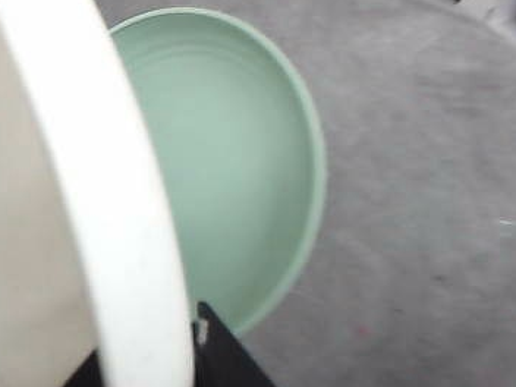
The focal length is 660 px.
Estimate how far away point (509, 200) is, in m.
0.596
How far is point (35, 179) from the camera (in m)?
0.152
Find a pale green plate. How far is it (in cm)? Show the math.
Pixel: (230, 116)
Opposite edges: (194, 9), (281, 296)
Apparent size = sqrt((281 - 194)^2 + (296 - 9)^2) = 300 px
Physical size ≈ 17.0 cm
Distance = focal length * physical size / apparent size = 660 * 17.0 / 300 = 37.4 cm
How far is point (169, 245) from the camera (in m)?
0.083
